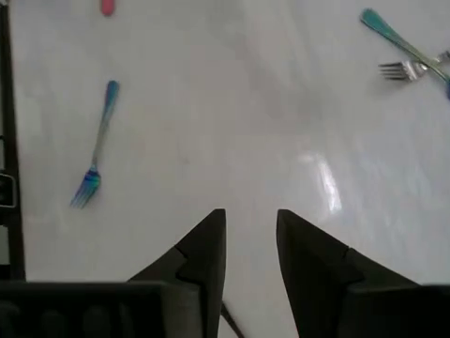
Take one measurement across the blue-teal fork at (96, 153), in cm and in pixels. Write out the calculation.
Actual span ≈ 18.1 cm
Edges: (80, 208), (118, 85)
Span in pixels = √((118 - 80)² + (208 - 85)²) = 129 px
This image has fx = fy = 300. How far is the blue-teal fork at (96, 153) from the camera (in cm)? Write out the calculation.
Depth = focal length × actual span / span in pixels = 300 × 18.1 / 129 = 42.1 cm
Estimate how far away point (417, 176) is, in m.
0.347
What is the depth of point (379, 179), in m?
0.353
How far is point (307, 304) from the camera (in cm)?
7.5
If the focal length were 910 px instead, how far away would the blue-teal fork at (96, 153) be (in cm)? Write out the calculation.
Depth = focal length × actual span / span in pixels = 910 × 18.1 / 129 = 127.7 cm
